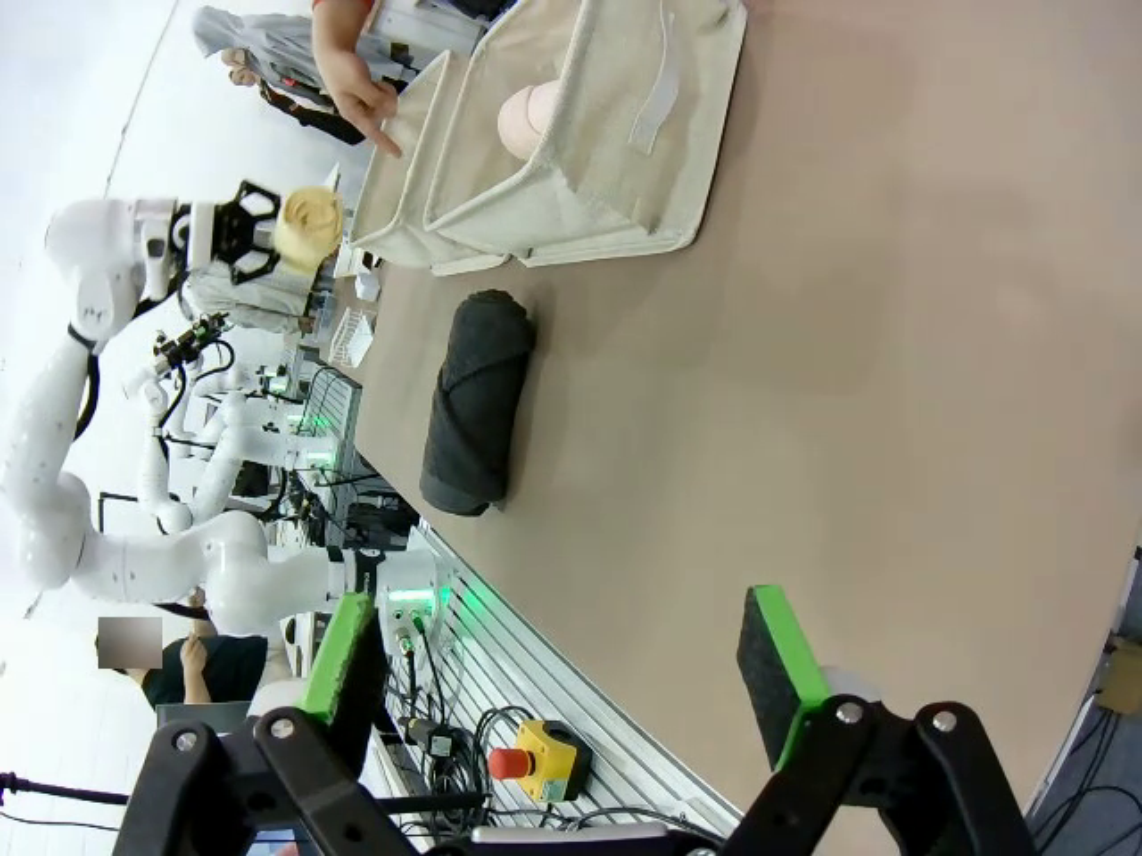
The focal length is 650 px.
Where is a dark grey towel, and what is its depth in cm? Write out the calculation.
Pixel: (493, 334)
Edge pixels: (457, 514), (499, 291)
Span in the image = sqrt((499 - 457)^2 + (514 - 291)^2) = 227 px
Actual span: about 21.0 cm
Depth = focal length * actual span / span in the image = 650 * 21.0 / 227 = 60.1 cm
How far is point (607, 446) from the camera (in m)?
0.487
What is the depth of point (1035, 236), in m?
0.229
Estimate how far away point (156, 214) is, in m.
0.592
